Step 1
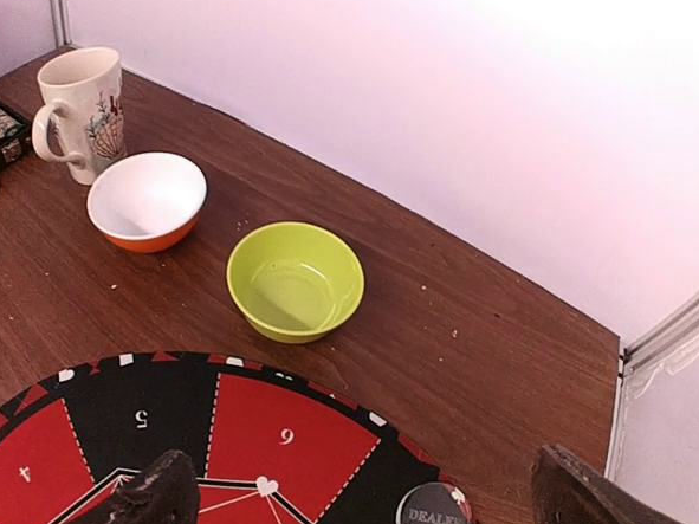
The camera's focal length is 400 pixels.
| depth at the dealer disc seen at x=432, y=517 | 26.3 cm. |
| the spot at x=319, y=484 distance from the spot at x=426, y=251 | 27.4 cm. |
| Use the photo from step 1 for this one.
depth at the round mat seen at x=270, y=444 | 28.3 cm. |
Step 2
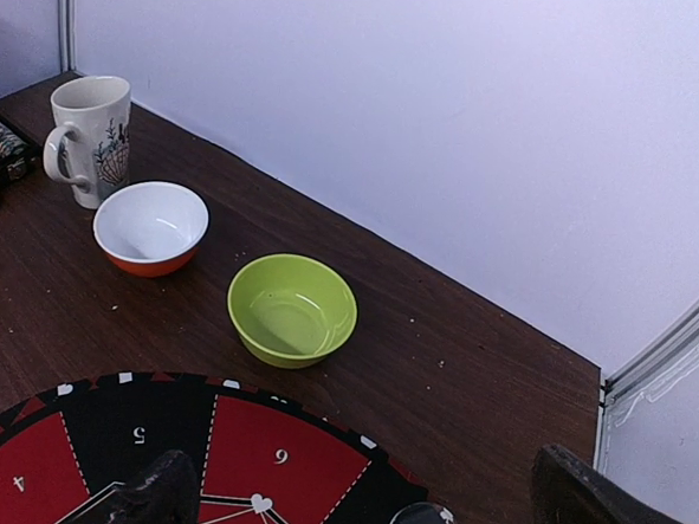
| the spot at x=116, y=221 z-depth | 36.5 cm. |
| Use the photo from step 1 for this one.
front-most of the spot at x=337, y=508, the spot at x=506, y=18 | The spot at x=337, y=508. |
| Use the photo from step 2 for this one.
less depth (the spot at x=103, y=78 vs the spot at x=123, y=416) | The spot at x=123, y=416. |
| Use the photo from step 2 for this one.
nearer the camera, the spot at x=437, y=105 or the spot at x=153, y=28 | The spot at x=437, y=105. |
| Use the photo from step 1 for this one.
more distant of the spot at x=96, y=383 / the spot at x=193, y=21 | The spot at x=193, y=21. |
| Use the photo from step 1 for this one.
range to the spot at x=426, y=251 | 44.7 cm. |
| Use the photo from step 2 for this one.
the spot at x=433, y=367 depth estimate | 39.6 cm. |
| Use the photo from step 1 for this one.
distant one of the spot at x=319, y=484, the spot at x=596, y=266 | The spot at x=596, y=266. |
